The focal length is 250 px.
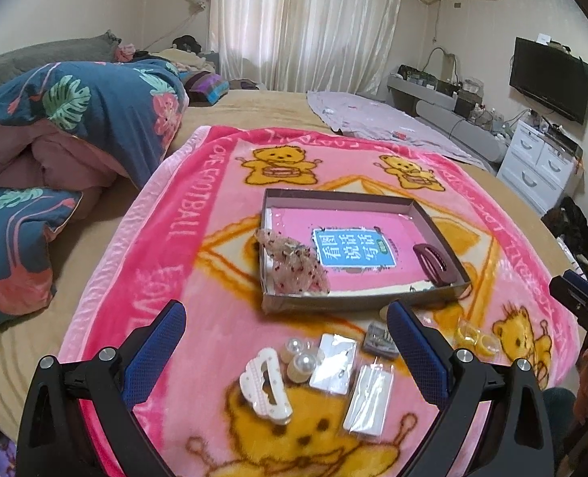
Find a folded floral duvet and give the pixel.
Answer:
(63,139)

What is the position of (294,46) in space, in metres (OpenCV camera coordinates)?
(0.025, -2.010, 2.020)

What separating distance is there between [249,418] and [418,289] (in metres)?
0.281

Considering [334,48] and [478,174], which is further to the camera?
[334,48]

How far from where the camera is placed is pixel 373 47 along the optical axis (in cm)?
209.6

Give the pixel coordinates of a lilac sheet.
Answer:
(373, 120)

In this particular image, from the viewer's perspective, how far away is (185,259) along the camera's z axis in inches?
13.09

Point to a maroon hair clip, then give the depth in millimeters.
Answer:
(432, 262), 344 millimeters

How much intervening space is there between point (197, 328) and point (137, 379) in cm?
20.9

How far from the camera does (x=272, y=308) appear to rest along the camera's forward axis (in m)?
0.271

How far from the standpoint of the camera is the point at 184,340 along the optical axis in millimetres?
239

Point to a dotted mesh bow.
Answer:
(297, 264)

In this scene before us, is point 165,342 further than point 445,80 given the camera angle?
No

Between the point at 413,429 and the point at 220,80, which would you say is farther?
the point at 220,80

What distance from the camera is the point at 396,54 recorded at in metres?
2.190

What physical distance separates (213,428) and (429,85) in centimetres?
319.3

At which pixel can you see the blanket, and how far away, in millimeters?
[156, 236], 359 millimeters

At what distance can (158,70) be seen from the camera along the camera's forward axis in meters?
0.487

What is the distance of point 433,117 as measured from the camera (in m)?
1.871

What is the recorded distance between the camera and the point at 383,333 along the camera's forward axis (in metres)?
0.253

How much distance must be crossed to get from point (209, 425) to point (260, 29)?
113.92 inches

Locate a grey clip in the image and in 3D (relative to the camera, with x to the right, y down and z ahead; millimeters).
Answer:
[379, 336], at (96, 109, 249)

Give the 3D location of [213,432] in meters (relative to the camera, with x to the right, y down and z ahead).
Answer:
(-0.071, 0.179, 0.167)
